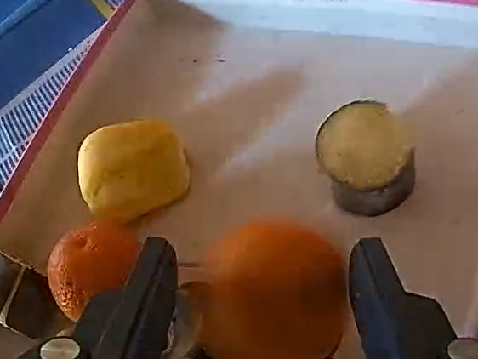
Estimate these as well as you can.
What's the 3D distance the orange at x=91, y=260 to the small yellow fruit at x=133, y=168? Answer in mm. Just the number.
44

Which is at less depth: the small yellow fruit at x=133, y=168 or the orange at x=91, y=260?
orange

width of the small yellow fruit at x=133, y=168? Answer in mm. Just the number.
45

